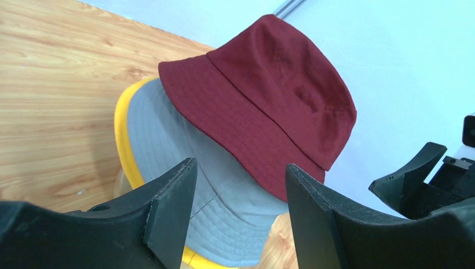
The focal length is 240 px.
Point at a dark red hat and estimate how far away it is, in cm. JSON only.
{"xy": [259, 92], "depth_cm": 22.2}
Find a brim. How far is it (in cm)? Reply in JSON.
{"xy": [208, 101], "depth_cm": 21.8}
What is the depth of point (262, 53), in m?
0.228
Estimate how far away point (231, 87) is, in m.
0.226
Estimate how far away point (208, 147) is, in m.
0.221
